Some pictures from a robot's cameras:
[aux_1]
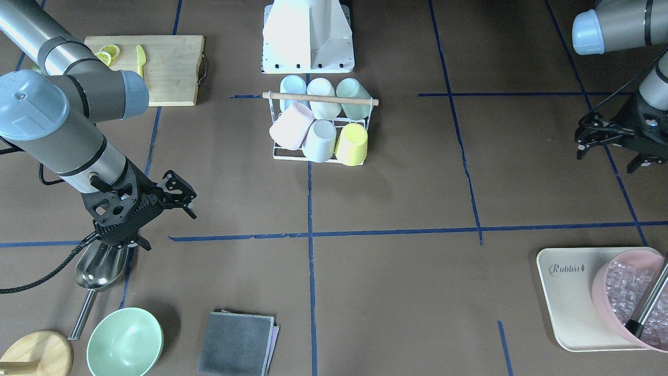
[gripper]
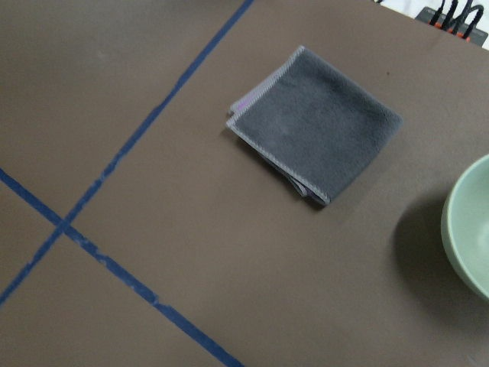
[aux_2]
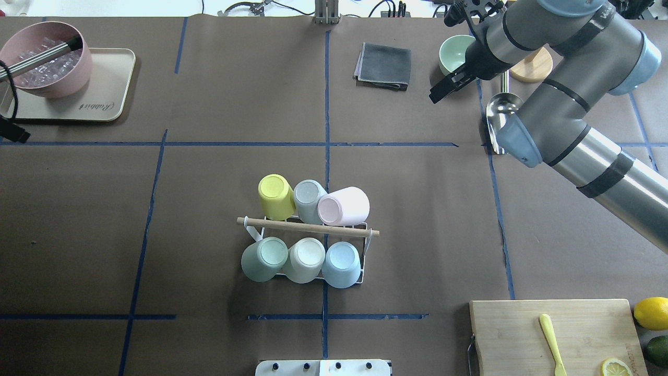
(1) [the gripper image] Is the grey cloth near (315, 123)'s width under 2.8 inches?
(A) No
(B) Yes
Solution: (A) No
